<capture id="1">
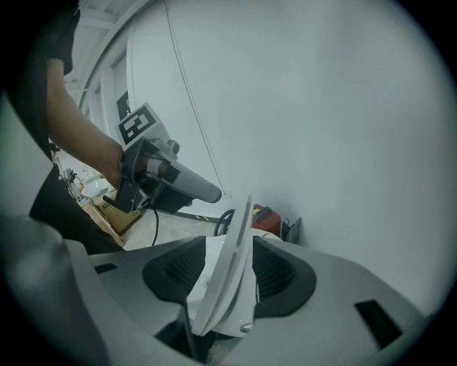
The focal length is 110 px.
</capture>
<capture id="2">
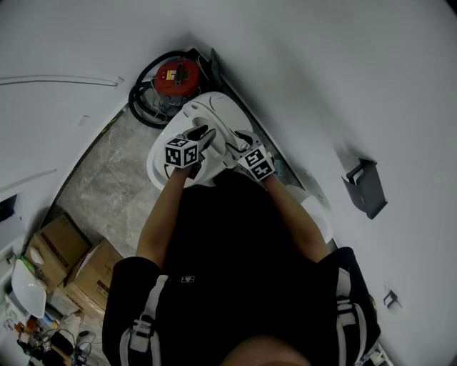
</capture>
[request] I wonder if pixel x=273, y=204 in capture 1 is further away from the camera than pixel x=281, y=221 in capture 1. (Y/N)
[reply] Y
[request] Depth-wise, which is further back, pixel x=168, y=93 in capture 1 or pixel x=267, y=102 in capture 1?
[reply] pixel x=168, y=93 in capture 1
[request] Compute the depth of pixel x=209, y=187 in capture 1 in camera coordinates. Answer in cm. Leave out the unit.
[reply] 13.5
